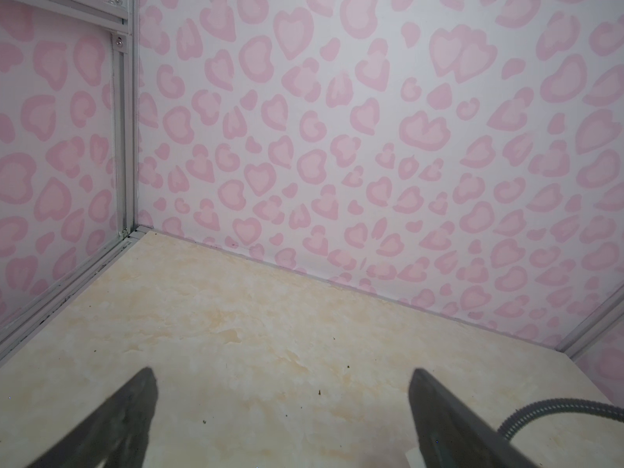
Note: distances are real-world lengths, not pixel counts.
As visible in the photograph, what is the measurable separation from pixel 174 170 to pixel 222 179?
0.113 metres

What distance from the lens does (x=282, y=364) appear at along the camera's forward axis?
43.4 cm

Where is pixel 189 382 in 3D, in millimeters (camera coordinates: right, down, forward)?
(-177, 199, 357)

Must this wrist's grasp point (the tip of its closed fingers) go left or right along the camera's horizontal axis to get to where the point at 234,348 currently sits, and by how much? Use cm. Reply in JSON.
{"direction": "left", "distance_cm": 11.8}

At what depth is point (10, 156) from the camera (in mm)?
314

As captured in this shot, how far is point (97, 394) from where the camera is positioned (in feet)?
0.988

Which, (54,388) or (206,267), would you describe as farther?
(206,267)

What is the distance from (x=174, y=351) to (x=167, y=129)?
0.425 meters

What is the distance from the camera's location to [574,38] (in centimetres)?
50.6

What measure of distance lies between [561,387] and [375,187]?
1.880 feet

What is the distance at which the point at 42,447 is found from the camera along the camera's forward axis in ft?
0.806

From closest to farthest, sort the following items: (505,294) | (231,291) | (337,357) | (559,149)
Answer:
(337,357) → (231,291) → (559,149) → (505,294)

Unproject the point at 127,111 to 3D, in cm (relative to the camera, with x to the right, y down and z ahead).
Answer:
(-37.5, -23.3, 48.8)

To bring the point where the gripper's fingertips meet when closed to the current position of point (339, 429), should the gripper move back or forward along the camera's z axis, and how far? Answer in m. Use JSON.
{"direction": "forward", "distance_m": 0.290}

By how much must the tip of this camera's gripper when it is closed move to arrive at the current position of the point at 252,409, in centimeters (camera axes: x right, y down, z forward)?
(-7.2, 18.0, 26.8)

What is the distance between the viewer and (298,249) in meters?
0.666

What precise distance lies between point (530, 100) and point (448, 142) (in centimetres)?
14.5

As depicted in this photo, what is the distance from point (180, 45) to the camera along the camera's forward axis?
1.549 ft

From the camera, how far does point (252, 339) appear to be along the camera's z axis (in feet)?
1.483

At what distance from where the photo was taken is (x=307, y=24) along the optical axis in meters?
0.474

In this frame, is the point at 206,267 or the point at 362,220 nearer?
the point at 206,267

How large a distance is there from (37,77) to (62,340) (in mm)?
353

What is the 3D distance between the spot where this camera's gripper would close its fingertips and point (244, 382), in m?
0.346

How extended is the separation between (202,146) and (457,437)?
0.602 metres

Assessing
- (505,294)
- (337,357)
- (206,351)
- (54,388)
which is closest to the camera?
(54,388)

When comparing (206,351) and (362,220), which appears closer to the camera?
(206,351)

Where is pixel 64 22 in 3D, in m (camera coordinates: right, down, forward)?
(-0.369, -0.296, 0.345)
